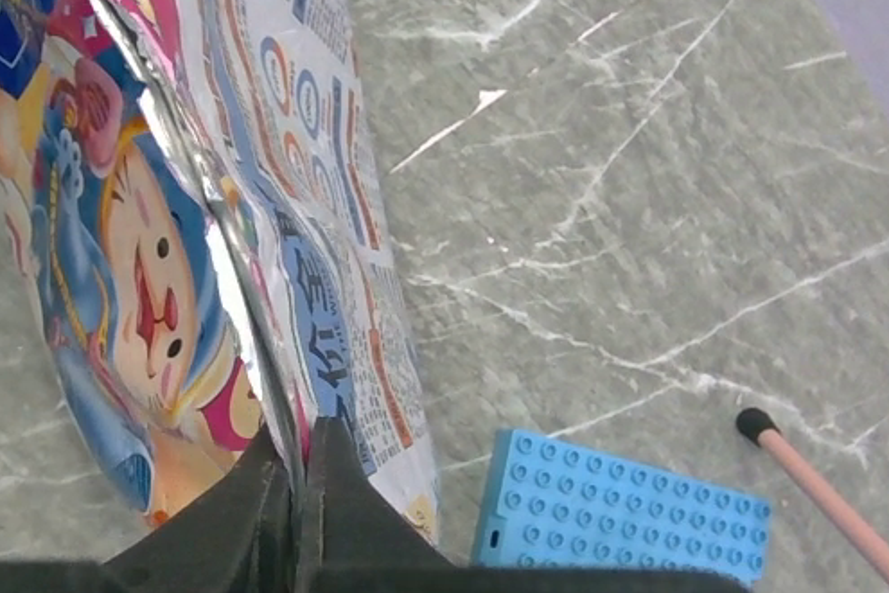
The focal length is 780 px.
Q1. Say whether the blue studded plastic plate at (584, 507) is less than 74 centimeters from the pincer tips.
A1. yes

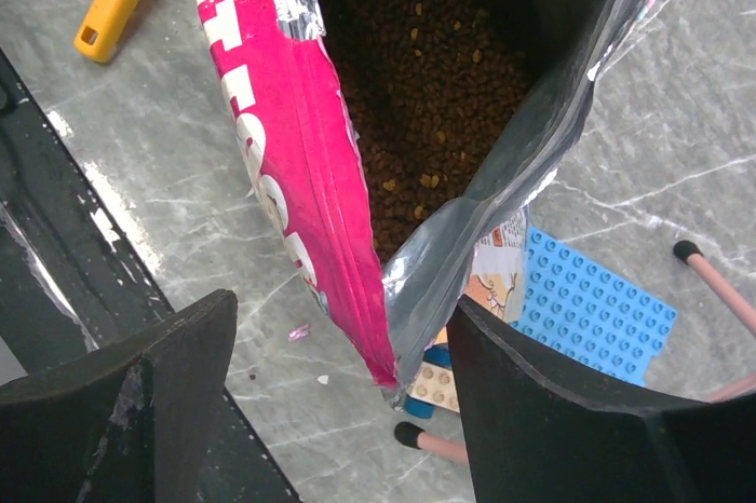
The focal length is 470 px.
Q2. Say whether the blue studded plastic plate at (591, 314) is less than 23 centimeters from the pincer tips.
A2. no

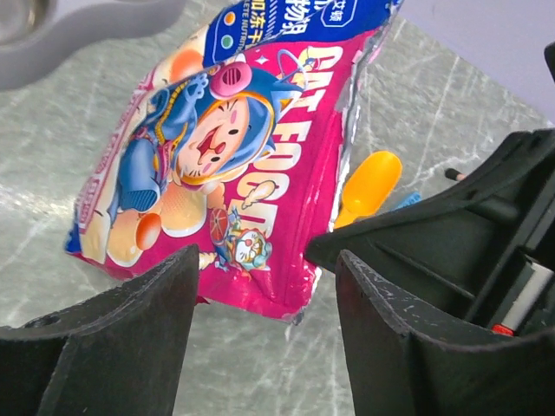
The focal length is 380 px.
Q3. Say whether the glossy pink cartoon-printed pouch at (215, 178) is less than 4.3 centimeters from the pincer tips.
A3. no

